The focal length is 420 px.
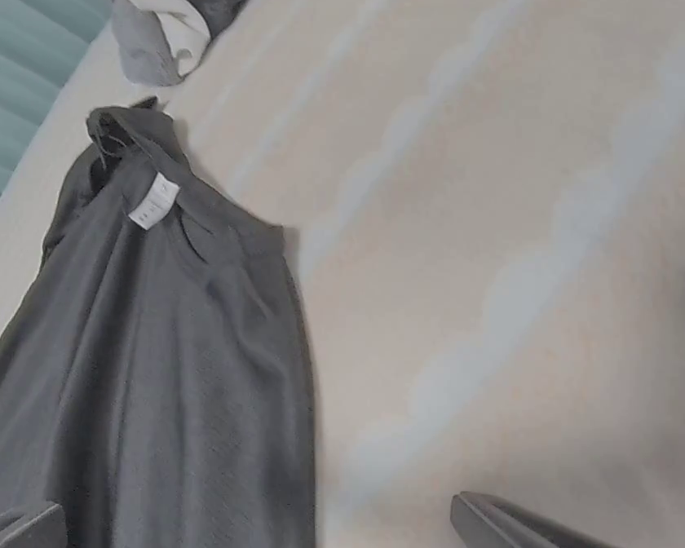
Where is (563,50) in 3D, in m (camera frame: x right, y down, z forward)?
(0.075, -0.072, 0.127)

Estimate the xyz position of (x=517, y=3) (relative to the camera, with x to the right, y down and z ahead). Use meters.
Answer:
(0.071, -0.102, 0.146)

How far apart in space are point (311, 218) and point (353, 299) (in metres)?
0.043

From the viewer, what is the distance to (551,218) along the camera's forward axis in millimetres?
111

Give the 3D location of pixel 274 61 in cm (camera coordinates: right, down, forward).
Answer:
(-3.6, -12.7, 23.6)

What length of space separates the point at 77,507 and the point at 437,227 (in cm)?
21.5

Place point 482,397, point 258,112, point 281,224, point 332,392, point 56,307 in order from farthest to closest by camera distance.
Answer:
1. point 56,307
2. point 258,112
3. point 281,224
4. point 332,392
5. point 482,397

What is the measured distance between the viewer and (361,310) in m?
0.134

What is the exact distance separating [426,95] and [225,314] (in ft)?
0.376

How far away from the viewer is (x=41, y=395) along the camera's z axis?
255mm

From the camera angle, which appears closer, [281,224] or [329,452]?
[329,452]

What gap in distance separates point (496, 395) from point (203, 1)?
35.0 centimetres

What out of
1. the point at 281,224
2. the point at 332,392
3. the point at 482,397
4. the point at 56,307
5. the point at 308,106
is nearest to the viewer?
the point at 482,397

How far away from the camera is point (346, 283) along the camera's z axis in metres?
0.142

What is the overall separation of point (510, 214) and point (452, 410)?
0.055m

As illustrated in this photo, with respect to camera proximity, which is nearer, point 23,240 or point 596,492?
point 596,492

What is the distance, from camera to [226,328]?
6.33 inches

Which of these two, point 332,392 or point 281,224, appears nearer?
point 332,392

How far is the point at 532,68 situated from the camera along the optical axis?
0.432ft

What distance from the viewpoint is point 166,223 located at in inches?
8.93

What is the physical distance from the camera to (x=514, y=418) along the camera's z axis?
3.82 inches

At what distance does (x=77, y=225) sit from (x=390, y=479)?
310 mm

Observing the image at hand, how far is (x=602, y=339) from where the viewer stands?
0.304 ft
